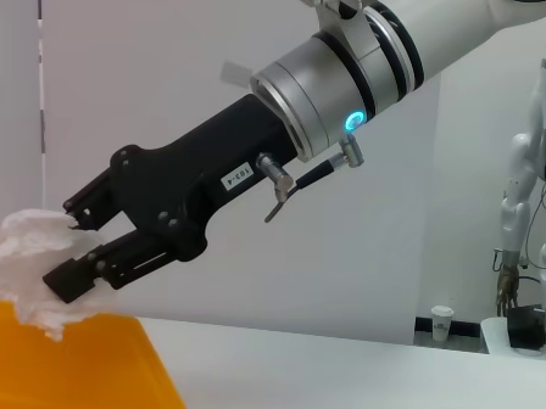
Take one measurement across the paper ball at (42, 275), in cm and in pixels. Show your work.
True size ≈ 6.3 cm
Edges: (18, 319), (73, 220)
Size in pixels = √((73 − 18)² + (319 − 220)²) = 113 px
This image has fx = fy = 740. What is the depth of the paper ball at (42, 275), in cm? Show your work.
Depth = focal length × true size / size in pixels = 740 × 6.3 / 113 = 41.3 cm
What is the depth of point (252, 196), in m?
0.764
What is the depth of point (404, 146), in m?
0.745
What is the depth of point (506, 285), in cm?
237.7
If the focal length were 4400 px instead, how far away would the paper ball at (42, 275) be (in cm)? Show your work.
Depth = focal length × true size / size in pixels = 4400 × 6.3 / 113 = 245.3 cm
